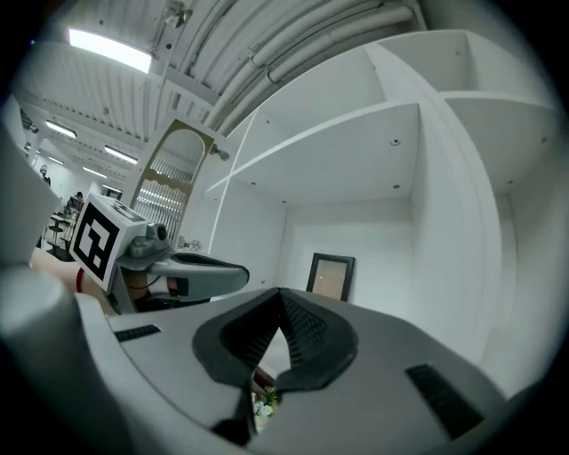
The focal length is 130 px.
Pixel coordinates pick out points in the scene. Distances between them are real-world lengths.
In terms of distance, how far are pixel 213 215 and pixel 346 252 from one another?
53.4 centimetres

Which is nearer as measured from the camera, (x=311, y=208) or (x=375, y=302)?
(x=375, y=302)

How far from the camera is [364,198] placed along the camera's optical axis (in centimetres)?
30.8

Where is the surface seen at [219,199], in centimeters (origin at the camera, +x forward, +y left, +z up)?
(53.6, 27.3, 10.3)

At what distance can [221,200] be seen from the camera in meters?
0.33

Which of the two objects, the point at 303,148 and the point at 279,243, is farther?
the point at 279,243

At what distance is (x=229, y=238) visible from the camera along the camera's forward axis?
331 millimetres

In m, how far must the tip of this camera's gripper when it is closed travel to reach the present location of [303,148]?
0.20

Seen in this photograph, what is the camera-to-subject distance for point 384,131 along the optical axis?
0.418 feet

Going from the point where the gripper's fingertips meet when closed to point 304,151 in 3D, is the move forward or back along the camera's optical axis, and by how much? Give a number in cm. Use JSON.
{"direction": "forward", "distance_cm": 9.8}

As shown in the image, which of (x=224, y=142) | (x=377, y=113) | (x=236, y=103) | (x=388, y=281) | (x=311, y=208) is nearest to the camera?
(x=377, y=113)

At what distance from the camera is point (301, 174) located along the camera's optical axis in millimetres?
271

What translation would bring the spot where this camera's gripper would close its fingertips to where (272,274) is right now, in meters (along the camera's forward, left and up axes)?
(0.332, 0.030, -0.117)

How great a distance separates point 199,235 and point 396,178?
65.4cm

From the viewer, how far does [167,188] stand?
42.1 centimetres

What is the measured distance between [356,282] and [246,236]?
12.11 inches

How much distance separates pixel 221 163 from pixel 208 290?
629 millimetres

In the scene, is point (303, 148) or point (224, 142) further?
point (224, 142)

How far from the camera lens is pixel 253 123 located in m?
0.39

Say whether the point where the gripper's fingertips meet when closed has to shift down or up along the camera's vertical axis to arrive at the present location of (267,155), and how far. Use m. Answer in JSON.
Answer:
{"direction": "up", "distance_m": 0.178}

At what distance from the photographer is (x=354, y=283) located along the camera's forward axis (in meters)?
0.29

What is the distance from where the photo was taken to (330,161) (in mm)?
213

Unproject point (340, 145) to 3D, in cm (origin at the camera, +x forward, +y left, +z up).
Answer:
(17.4, -8.5, 11.6)

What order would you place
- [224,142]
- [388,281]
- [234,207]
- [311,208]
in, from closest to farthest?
[388,281], [234,207], [311,208], [224,142]

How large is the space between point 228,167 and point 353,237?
2.031 ft

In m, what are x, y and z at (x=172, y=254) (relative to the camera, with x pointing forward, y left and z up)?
(0.131, 0.130, -0.036)

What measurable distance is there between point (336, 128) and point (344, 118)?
0.054 ft
